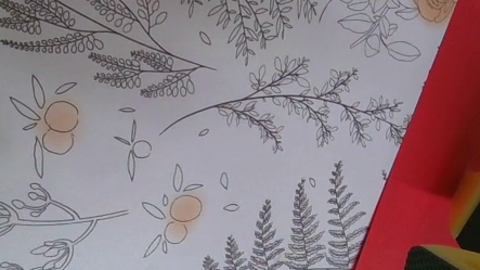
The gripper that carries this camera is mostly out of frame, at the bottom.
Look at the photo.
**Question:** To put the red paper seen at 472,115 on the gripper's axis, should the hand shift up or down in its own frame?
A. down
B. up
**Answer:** A

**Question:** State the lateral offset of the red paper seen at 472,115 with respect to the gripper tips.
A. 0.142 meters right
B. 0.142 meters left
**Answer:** A

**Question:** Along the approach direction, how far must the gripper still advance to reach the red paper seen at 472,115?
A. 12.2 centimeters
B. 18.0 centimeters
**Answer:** A

